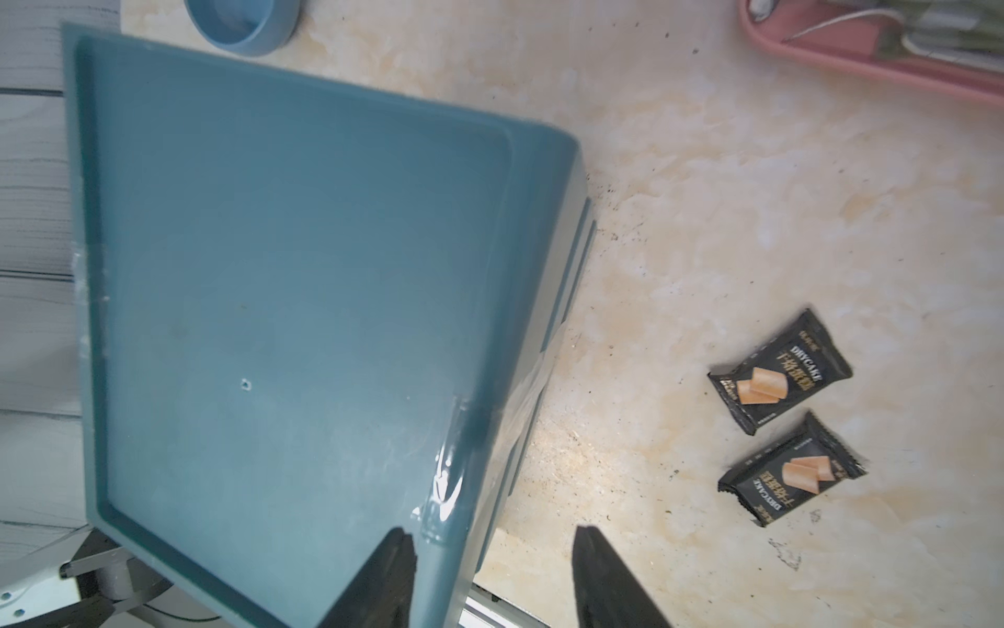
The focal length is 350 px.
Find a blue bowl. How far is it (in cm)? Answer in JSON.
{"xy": [246, 27], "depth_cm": 33.4}
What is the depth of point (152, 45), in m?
0.123
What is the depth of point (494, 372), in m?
0.108
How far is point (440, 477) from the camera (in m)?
0.115
